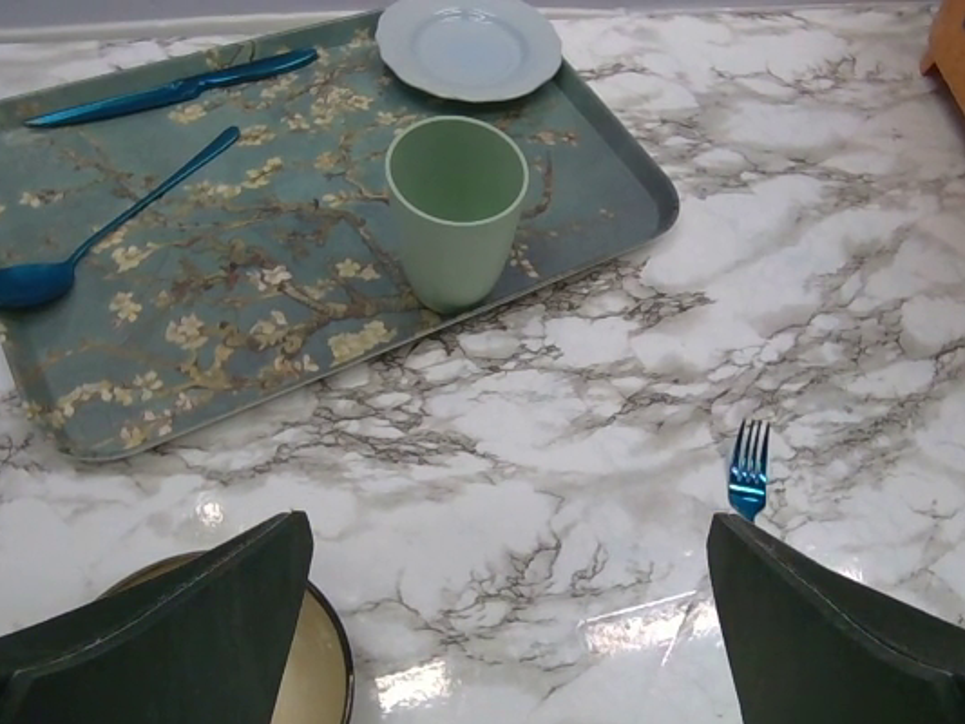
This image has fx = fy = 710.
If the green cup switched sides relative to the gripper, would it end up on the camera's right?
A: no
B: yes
B
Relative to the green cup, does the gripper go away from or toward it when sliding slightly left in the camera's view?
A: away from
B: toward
B
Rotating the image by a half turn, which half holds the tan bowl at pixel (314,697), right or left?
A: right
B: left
A
